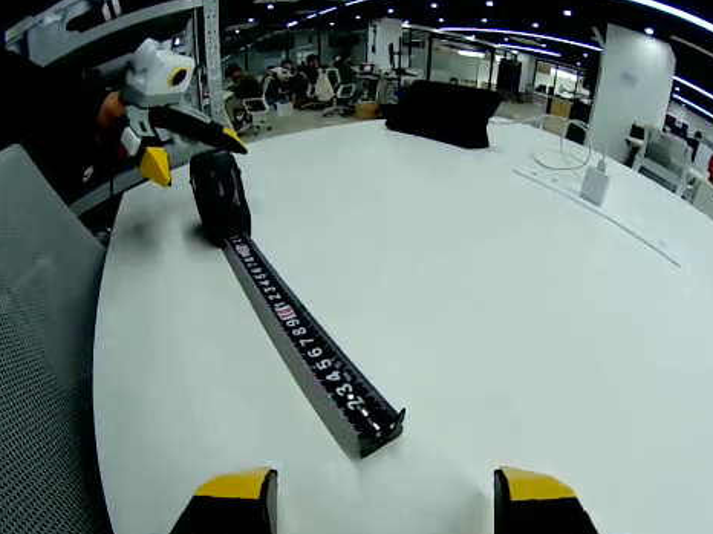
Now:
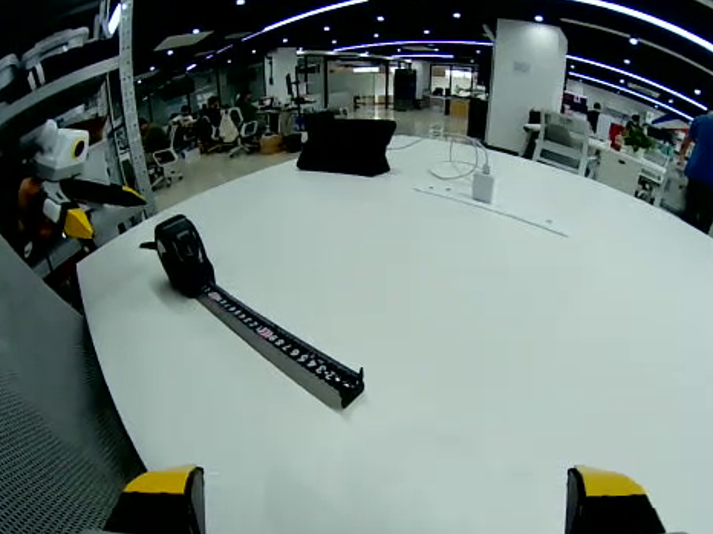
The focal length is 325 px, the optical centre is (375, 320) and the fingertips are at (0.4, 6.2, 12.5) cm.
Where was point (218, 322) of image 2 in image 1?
[236, 283]
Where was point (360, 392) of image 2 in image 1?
[392, 439]
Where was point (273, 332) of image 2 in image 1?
[295, 315]
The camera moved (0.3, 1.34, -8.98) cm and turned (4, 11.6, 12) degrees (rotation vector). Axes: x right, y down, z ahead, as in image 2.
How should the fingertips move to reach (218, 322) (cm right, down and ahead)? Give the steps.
Match in image 1: (236, 283)
Lens distortion: too large to triangulate
Depth by eye ≈ 30.5 cm
Right of the camera ≈ -16.0 cm
Down from the camera ≈ 0.1 cm
Offset = (right, down, depth) - fingertips = (-16.0, 0.1, 30.5) - (0.4, 6.2, 12.5) = (-16.4, -6.1, 18.0) cm
Is that point where the fingertips would close? no
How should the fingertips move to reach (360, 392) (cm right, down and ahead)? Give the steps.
Match in image 1: (392, 439)
Lens distortion: small
With the camera's turn undone = (392, 439) rotated by (-4, -11.6, -12) degrees = (354, 466)
Shift in y = 466 - 392 = 74 px
Pixels from centre = 466 - 320 = 146 px
Depth = (focal length * move down - pixels from centre * move ahead) / shift = (325 * 1.34 - 146 * (-8.98)) / 74 = (435.5 - (-1311.08)) / 74 = 1746.58 / 74 = 23.6 cm
Right of the camera = (x - centre x) * depth / focal length = (360 - 375) * 23.6 / 325 = -1.1 cm
Down from the camera = (y - centre y) * depth / focal length = (392 - 320) * 23.6 / 325 = 5.2 cm
Offset = (right, down, depth) - fingertips = (-1.1, 5.2, 23.6) - (0.4, 6.2, 12.5) = (-1.5, -1.0, 11.1) cm
Is that point where the fingertips would close? no
